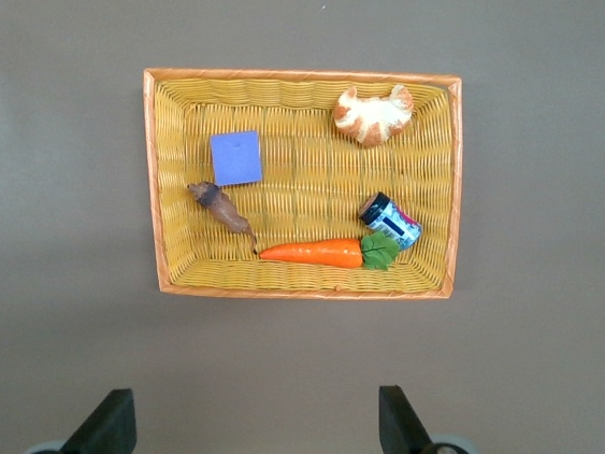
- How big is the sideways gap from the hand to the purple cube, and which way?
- Should be 4.7 centimeters to the left.
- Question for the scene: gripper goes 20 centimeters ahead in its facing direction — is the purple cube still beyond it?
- yes
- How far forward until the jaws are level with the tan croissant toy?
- Approx. 37.7 centimeters.
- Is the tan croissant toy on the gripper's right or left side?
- The tan croissant toy? right.
